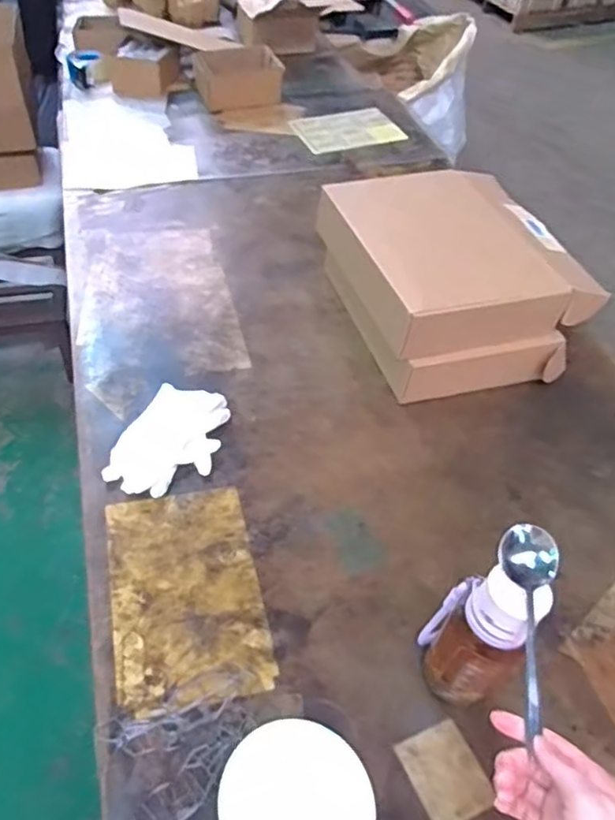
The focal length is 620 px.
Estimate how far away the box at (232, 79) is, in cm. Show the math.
Edges: (192, 72), (284, 72)
Actual size ≈ 24.4 cm
Size in pixels = 284 - 192 = 92 px
Distance from the camera = focal length · actual size / size in pixels = 620 · 24.4 / 92 = 164.4 cm
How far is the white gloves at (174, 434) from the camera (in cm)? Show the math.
Edges: (199, 390), (152, 497)
Actual size ≈ 17.4 cm
Size in pixels = √((199 - 152)² + (497 - 390)²) = 117 px
Distance from the camera = focal length · actual size / size in pixels = 620 · 17.4 / 117 = 92.2 cm
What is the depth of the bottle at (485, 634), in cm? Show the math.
Edges: (549, 584), (458, 704)
Actual size ≈ 15.0 cm
Size in pixels = √((549 - 458)² + (704 - 584)²) = 151 px
Distance from the camera = focal length · actual size / size in pixels = 620 · 15.0 / 151 = 61.6 cm
